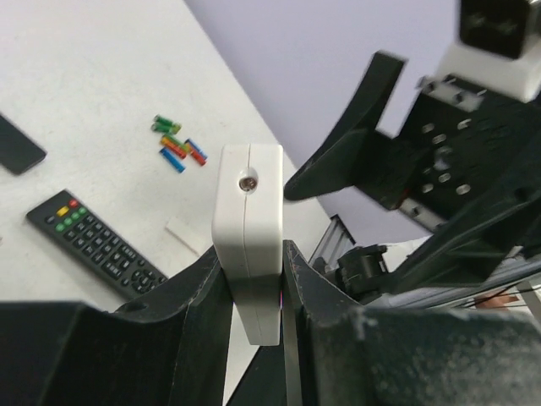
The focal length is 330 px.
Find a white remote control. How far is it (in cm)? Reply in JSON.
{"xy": [249, 203], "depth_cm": 9.2}
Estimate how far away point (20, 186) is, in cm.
30.9
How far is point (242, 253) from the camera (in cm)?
9.5
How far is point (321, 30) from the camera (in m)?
0.726
